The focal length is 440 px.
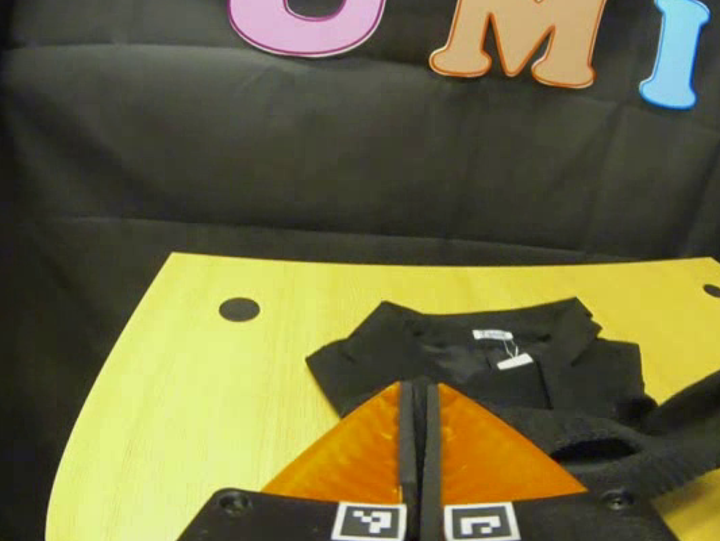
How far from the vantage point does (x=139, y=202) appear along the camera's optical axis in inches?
26.08

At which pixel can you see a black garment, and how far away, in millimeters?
(492, 367), 420 millimeters

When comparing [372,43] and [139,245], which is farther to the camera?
[139,245]

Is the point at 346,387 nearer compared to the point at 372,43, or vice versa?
the point at 346,387

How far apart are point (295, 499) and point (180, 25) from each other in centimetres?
69.8

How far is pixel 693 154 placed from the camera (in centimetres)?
65.8

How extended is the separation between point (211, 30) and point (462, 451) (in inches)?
26.54

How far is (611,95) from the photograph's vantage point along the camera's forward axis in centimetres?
59.9

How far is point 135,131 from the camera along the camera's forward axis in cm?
59.6

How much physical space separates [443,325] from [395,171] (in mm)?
326

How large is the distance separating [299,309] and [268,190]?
0.264 meters

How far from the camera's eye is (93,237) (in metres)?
0.687

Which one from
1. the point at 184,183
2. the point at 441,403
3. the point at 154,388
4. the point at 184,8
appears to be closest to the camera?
the point at 441,403

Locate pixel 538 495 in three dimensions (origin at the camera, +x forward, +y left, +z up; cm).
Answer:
(7.7, -3.5, -5.9)

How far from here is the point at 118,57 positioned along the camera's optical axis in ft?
1.742

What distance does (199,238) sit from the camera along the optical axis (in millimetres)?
715

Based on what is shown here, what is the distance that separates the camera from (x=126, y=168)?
2.055 feet

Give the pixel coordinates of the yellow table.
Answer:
[195,407]

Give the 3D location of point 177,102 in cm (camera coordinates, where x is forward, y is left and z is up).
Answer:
(57.8, 29.6, 27.9)
